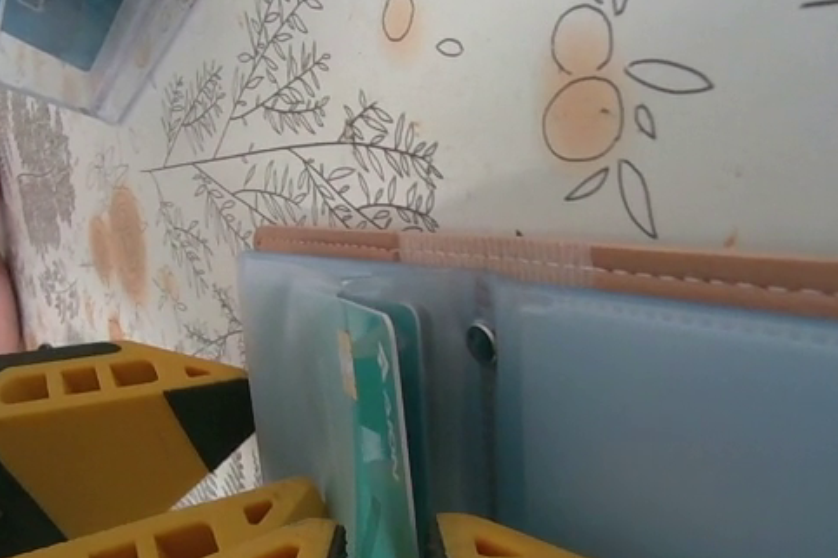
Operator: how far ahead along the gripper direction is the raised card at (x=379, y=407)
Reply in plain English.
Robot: Depth-wise, along the approach, the raised card at (x=379, y=407) lies in front of the fingers by 25 millimetres.
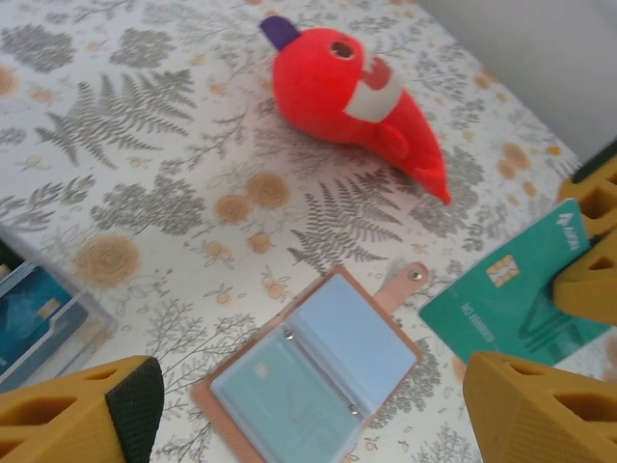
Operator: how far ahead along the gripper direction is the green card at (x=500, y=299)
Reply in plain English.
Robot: Depth-wise, along the approach, the green card at (x=500, y=299) lies in front of the fingers by 32 millimetres.
